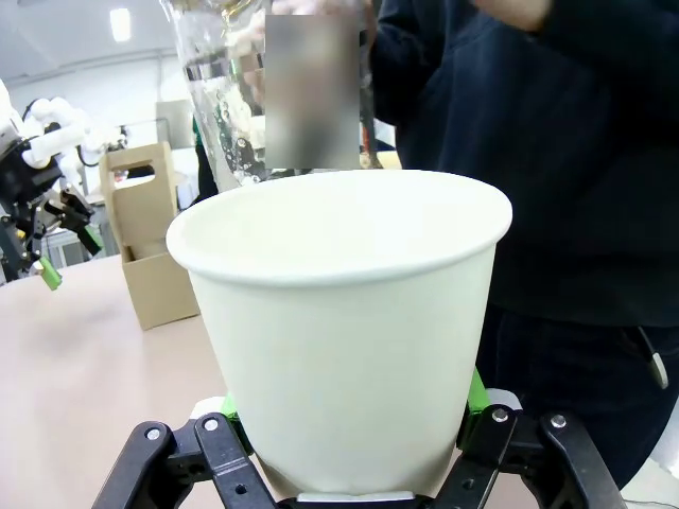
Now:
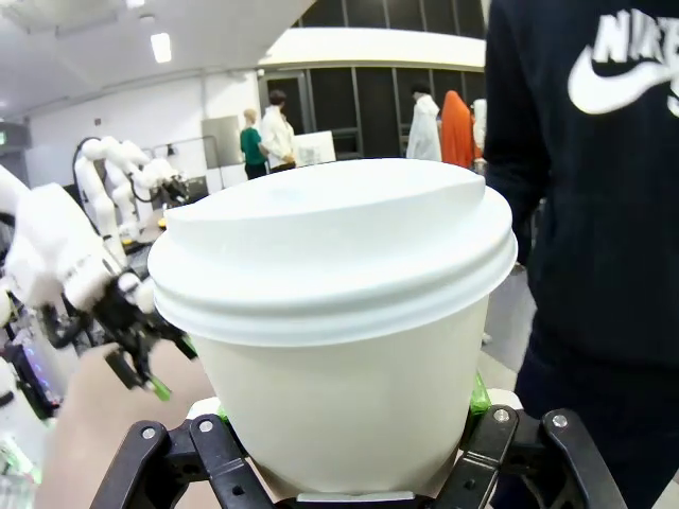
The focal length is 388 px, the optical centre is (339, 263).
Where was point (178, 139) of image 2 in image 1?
[132, 121]
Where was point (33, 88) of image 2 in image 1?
out of view
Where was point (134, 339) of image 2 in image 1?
[29, 214]
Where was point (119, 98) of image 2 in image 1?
[75, 77]
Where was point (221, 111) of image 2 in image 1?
[175, 94]
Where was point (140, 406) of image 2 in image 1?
[43, 325]
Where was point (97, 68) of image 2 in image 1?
[56, 44]
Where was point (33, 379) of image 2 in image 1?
out of view
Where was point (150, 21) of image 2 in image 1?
out of view
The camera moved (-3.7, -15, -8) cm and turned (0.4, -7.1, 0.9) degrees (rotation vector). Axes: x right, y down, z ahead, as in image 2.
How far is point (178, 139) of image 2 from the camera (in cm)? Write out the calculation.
In image 1: (132, 121)
Lens distortion: too large to triangulate
Estimated depth ≈ 553.5 cm
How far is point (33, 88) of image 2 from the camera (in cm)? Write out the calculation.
In image 1: out of view, so can't triangulate
Estimated depth ≈ 342.0 cm
